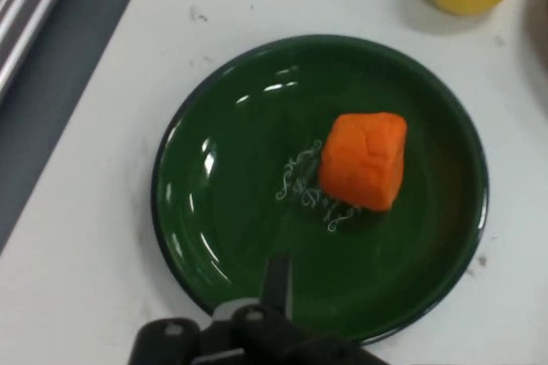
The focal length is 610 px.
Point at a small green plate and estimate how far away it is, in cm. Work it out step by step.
Location: (238, 201)
Endpoints: (158, 151), (484, 213)
Size in the image = sqrt((484 - 158)^2 + (213 - 151)^2) = 332 px
True size: about 22.0 cm
Distance from the camera = focal length * true size / size in the image = 610 * 22.0 / 332 = 40.4 cm
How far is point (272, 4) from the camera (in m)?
0.505
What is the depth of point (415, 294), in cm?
38.3
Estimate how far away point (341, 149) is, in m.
0.390
